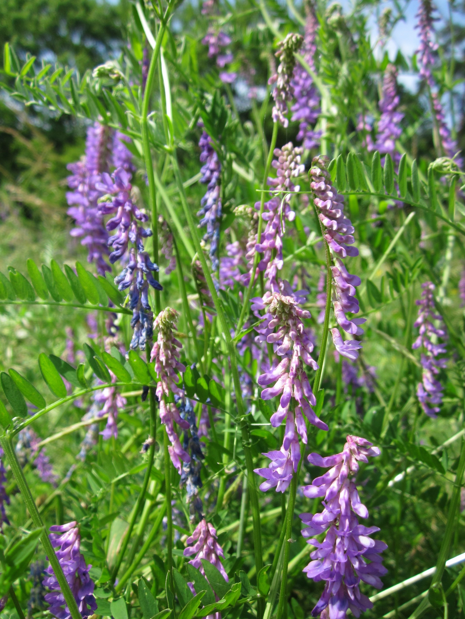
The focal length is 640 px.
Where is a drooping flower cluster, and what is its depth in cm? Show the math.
Position in the image: (340, 251)
Edge pixels: (321, 156), (354, 358)
Size in the image = sqrt((354 - 321)^2 + (358 - 156)^2) = 205 px
Real size ≈ 7.6 cm
Distance = focal length * real size / size in the image = 640 * 7.6 / 205 = 23.7 cm
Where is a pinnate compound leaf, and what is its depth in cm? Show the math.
Position in the image: (402, 176)
Edge pixels: (402, 197), (404, 153)
Size in the image = sqrt((404 - 402)^2 + (197 - 153)^2) = 44 px
Real size ≈ 2.1 cm
Distance = focal length * real size / size in the image = 640 * 2.1 / 44 = 30.5 cm
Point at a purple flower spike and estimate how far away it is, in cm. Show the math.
Position in the image: (168, 382)
Edge pixels: (163, 310), (180, 473)
Size in the image = sqrt((180 - 163)^2 + (473 - 310)^2) = 164 px
Real size ≈ 6.7 cm
Distance = focal length * real size / size in the image = 640 * 6.7 / 164 = 26.1 cm
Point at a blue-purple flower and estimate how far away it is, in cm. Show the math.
Position in the image: (430, 351)
Edge pixels: (428, 281), (433, 418)
Size in the image = sqrt((433 - 428)^2 + (418 - 281)^2) = 137 px
Real size ≈ 8.7 cm
Distance = focal length * real size / size in the image = 640 * 8.7 / 137 = 40.6 cm
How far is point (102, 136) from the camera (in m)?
0.49
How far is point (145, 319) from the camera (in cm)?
28.8
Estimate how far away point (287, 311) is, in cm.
23.0
